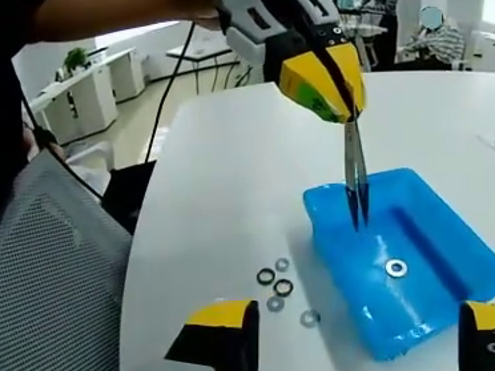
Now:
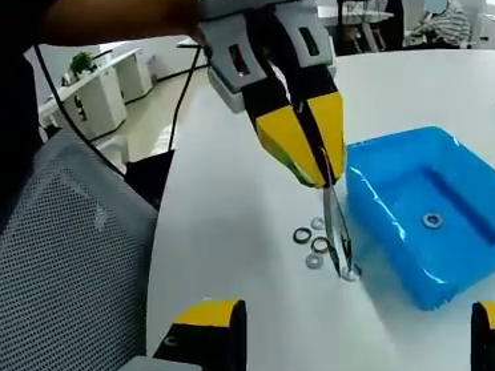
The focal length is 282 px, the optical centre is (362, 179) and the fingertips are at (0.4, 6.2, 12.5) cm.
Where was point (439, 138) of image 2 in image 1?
[410, 182]
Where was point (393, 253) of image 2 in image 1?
[352, 301]
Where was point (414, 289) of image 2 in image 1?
[369, 342]
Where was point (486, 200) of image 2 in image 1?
[454, 250]
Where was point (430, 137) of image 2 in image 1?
[401, 180]
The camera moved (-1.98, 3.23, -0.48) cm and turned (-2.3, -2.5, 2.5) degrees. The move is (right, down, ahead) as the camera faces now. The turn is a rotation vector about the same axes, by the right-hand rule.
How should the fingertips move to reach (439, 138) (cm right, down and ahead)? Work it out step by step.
In image 1: (410, 182)
Lens distortion: small
With the camera's turn undone = (410, 182) rotated by (2.3, 2.5, -2.5) degrees = (423, 168)
Parallax in y = 168 - 138 = 30 px
Pixels from centre = 168 - 179 = -11 px
Depth = (focal length × move down - pixels from centre × move ahead) / parallax = (282 × 3.23 - (-11) × (-0.48)) / 30 = (910.86 - 5.28) / 30 = 905.58 / 30 = 30.2 cm
Right of the camera ≈ 8.5 cm
Down from the camera ≈ -4.5 cm
Offset = (right, down, depth) - fingertips = (8.5, -4.5, 30.2) - (0.4, 6.2, 12.5) = (8.1, -10.7, 17.7) cm
If I closed now, would that point be between the fingertips? no
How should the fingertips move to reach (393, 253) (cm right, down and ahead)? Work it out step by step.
In image 1: (352, 301)
Lens distortion: too large to triangulate
Depth ≈ 21.1 cm
Right of the camera ≈ 2.3 cm
Down from the camera ≈ 5.7 cm
Offset = (right, down, depth) - fingertips = (2.3, 5.7, 21.1) - (0.4, 6.2, 12.5) = (1.9, -0.5, 8.6) cm
If I closed now, would that point be between the fingertips? no
